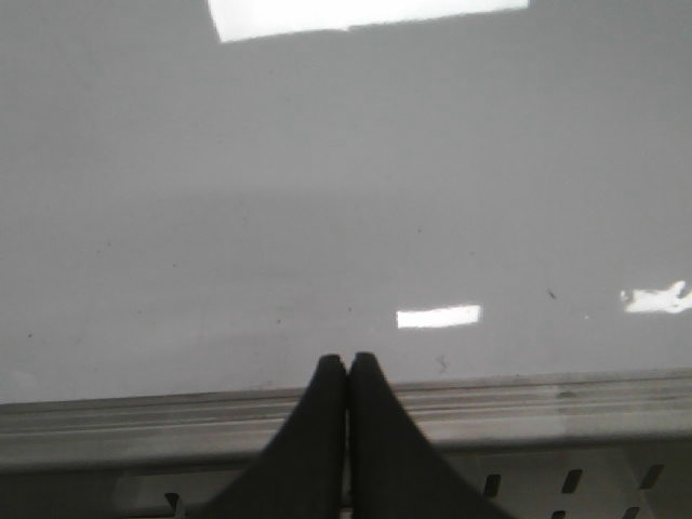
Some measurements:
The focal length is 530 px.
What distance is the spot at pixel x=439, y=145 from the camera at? 166 millimeters
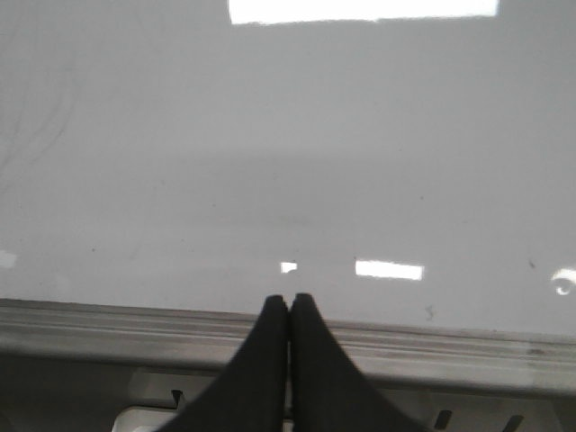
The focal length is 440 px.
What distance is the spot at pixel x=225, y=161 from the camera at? 168 millimeters
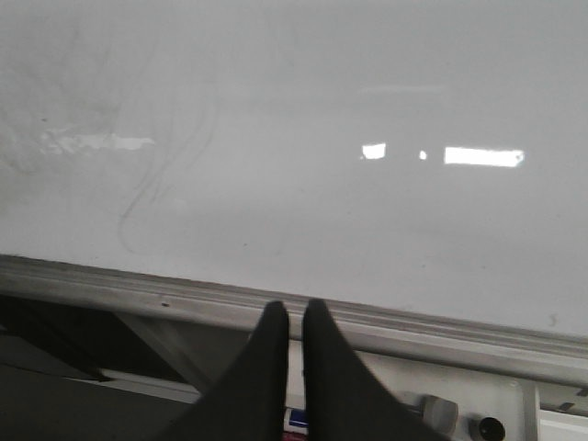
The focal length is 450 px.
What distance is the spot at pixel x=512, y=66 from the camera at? 161 millimeters
